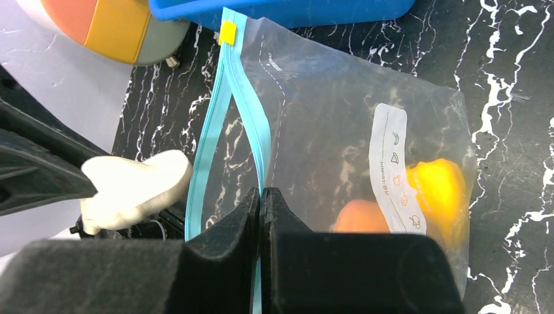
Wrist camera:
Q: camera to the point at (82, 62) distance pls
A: about 62 centimeters
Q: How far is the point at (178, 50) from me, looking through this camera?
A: about 58 centimeters
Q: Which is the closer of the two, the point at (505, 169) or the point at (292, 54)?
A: the point at (292, 54)
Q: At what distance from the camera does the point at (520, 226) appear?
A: about 27 centimeters
